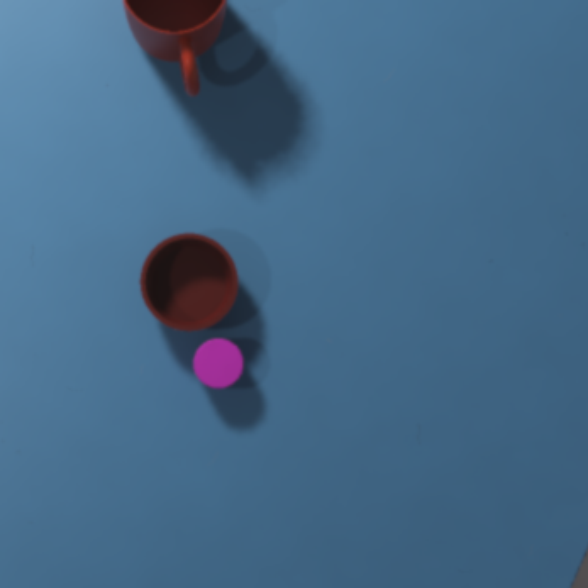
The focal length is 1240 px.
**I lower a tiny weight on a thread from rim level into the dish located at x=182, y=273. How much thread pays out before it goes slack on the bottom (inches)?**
1 inch

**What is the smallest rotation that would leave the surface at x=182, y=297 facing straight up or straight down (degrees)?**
0 deg

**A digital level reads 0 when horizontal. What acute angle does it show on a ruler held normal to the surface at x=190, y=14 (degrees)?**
90 deg

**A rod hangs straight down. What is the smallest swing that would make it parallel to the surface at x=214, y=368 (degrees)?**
90 deg

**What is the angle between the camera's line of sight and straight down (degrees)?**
6 deg

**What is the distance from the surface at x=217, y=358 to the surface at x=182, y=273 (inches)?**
3 inches

